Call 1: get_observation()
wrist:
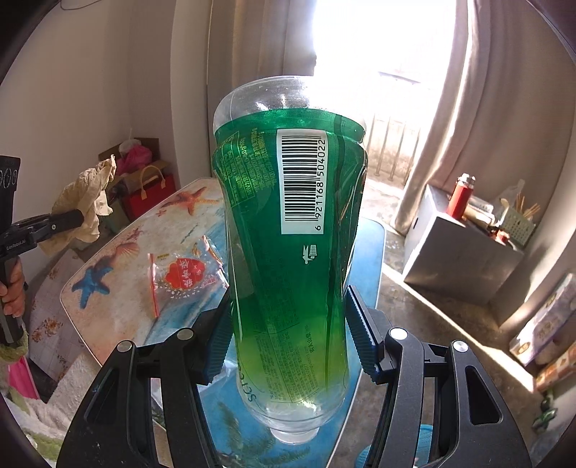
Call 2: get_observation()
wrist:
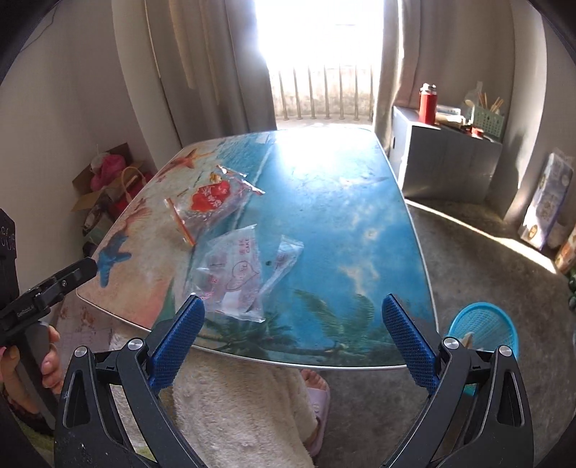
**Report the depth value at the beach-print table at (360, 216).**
30.7 cm.

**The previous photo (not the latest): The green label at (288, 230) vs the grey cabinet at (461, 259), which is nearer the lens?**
The green label.

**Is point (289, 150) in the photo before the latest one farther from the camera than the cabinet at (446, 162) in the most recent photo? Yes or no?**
No.

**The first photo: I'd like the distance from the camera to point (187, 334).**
7.0 cm.

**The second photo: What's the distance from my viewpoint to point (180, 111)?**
110.9 cm.

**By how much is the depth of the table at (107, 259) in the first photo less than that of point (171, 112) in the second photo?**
72.9 cm.

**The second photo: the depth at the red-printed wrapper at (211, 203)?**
34.0 cm.

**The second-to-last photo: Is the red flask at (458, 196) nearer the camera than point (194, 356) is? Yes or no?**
No.

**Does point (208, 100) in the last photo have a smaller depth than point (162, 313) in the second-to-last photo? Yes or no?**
No.

